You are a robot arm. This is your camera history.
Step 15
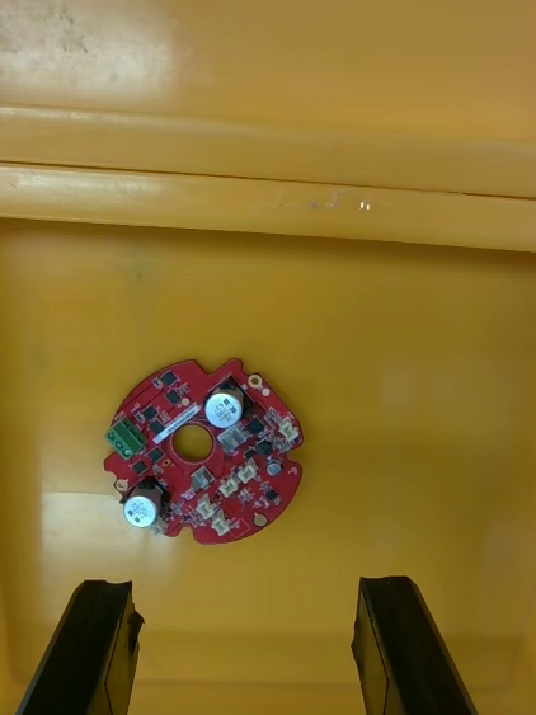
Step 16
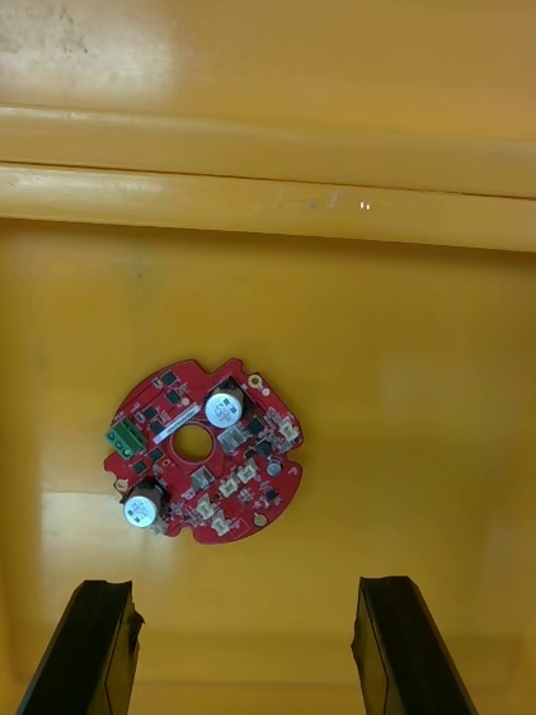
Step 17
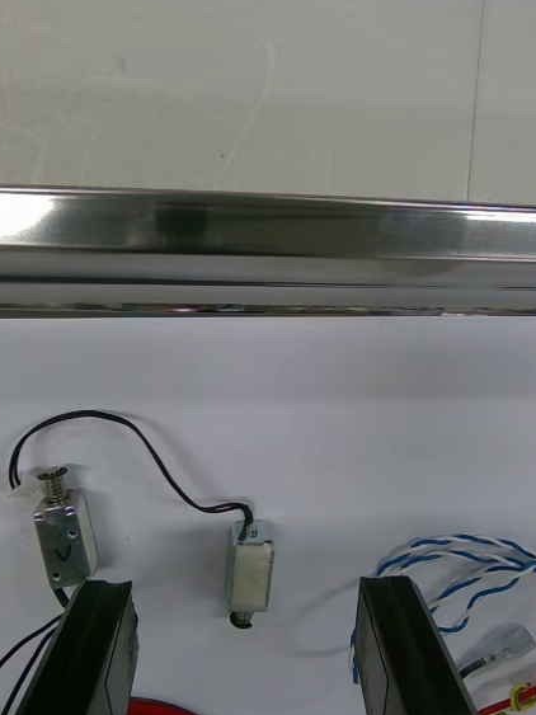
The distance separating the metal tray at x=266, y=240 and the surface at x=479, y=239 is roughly 2 inches.
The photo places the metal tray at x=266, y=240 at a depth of 4 inches.
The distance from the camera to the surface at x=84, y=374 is 5 inches.
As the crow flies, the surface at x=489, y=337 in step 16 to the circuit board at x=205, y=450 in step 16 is 6 inches.
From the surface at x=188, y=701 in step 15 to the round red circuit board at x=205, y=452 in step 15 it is 7 inches.
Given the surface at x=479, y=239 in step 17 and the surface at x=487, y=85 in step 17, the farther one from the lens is the surface at x=487, y=85 in step 17.
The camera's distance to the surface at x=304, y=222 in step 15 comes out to 6 inches.
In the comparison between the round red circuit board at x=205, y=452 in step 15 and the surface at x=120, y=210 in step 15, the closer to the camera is the surface at x=120, y=210 in step 15.
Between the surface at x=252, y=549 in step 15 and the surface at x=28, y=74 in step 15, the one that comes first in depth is the surface at x=28, y=74 in step 15.
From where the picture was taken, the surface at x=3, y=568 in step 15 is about 10 inches away.
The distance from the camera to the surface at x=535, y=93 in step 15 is 8 inches.
